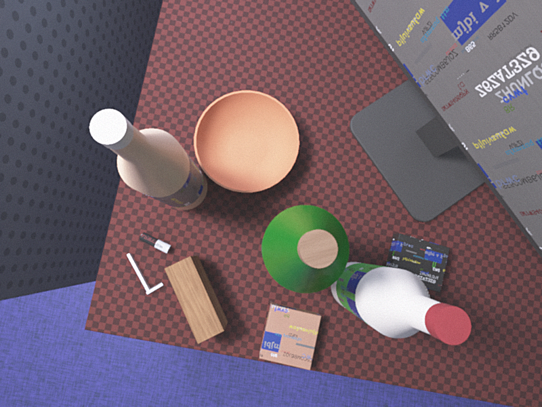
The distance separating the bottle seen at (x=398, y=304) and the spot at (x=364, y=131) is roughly 33.8 cm.
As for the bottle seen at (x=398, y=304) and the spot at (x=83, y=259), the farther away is the spot at (x=83, y=259).
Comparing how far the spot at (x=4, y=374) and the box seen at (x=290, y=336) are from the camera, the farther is the spot at (x=4, y=374).
